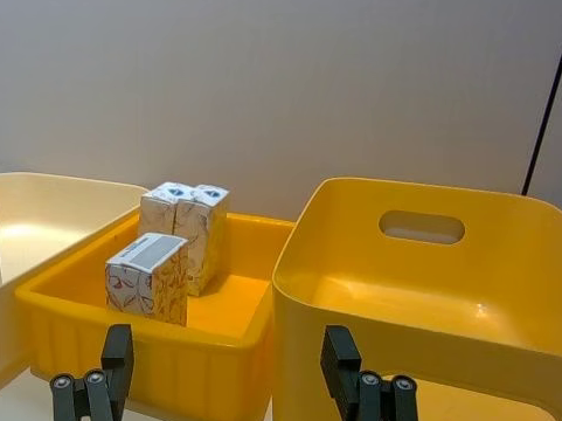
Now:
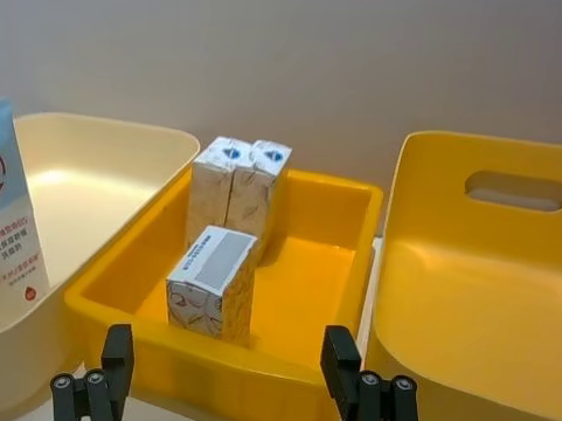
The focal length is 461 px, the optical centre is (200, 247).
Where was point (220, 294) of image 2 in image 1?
[150, 271]
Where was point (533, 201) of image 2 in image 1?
[436, 236]
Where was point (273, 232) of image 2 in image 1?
[217, 270]
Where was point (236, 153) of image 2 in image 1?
[180, 192]
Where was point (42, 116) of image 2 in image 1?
[13, 174]
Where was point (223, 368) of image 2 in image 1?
[153, 340]
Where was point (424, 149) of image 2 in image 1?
[341, 192]
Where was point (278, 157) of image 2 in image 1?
[216, 194]
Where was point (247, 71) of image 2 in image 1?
[192, 132]
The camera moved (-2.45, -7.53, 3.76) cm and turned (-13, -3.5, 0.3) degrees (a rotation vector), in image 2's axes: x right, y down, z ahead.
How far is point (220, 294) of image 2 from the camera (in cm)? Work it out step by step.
Match in image 1: (150, 271)
Lens distortion: small
With the camera's turn undone = (150, 271) rotated by (13, 3.5, -0.3) degrees = (178, 166)
Disparity in y = 166 − 294 = -128 px
Pixels from centre = 166 − 247 = -81 px
Depth = (focal length × move down − pixels from centre × move ahead) / disparity = (461 × (-7.53) − (-81) × 3.76) / (-128) = (-3471.33 − (-304.56)) / (-128) = -3166.77 / (-128) = 24.7 cm
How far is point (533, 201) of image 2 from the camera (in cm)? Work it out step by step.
Match in image 1: (436, 236)
Lens distortion: small
With the camera's turn undone = (436, 236) rotated by (13, 3.5, -0.3) degrees = (481, 125)
Disparity in y = 125 − 201 = -76 px
Pixels from centre = 125 − 247 = -122 px
Depth = (focal length × move down − pixels from centre × move ahead) / disparity = (461 × (-7.53) − (-122) × 3.76) / (-76) = (-3471.33 − (-458.72)) / (-76) = -3012.61 / (-76) = 39.6 cm
